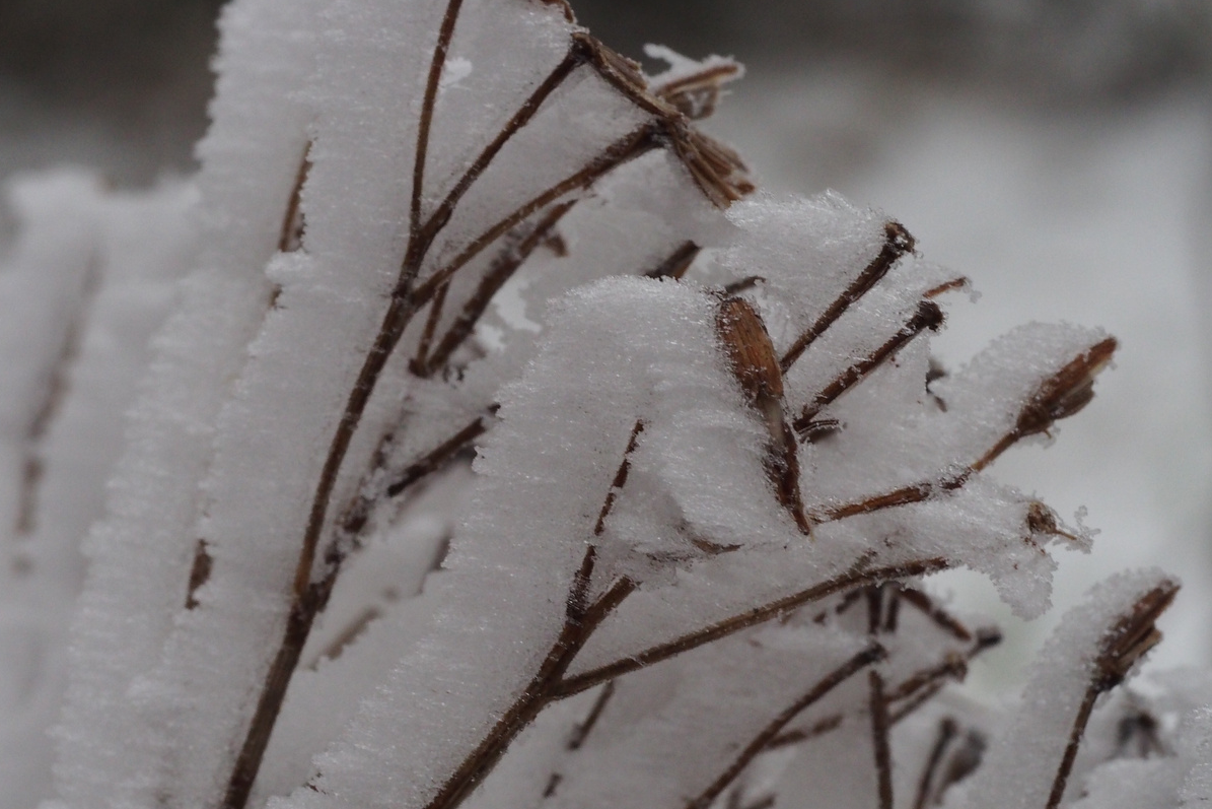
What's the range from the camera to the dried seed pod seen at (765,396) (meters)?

0.116

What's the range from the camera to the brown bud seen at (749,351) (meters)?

0.117

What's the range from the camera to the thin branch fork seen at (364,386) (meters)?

0.143

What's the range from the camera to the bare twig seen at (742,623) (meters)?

0.130

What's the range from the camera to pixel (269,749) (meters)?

0.151

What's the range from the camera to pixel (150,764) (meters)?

0.144

